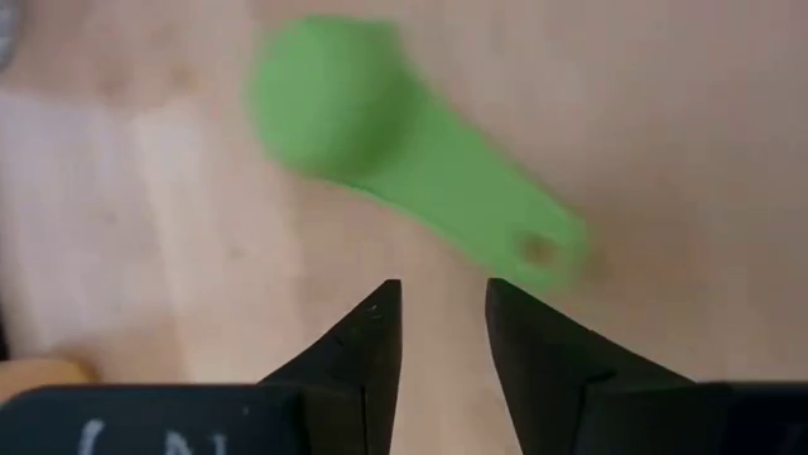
- Euclidean distance, fingertips → the green measuring cup at x=374, y=121 (centimeters)? A rough figure will do. Leave out the unit.
= 7
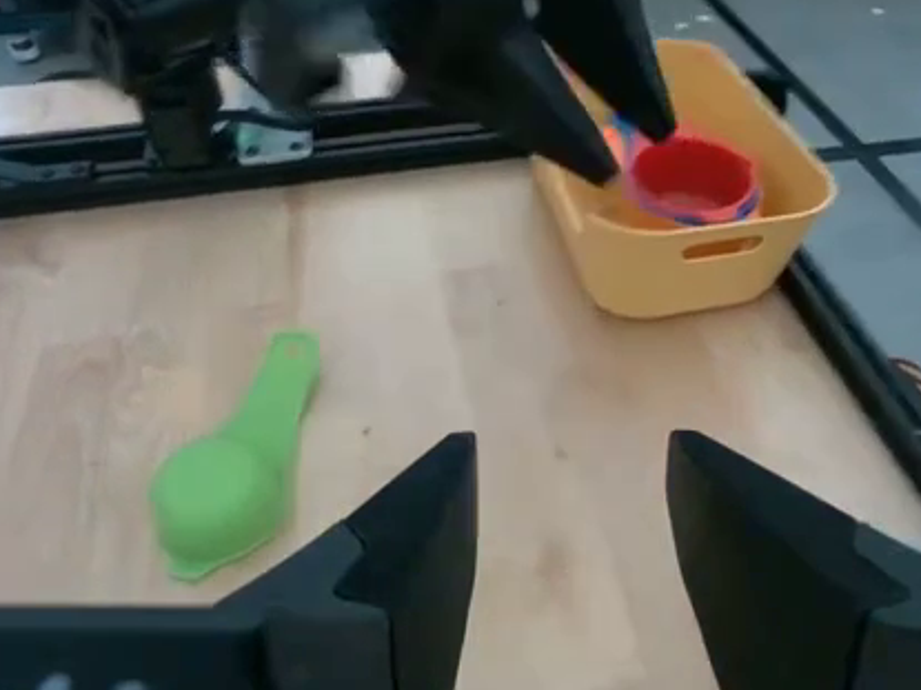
- Euclidean distance, fingertips → the basket at x=658, y=267 (centimeters)? A rough figure will do. Leave out the unit.
= 29
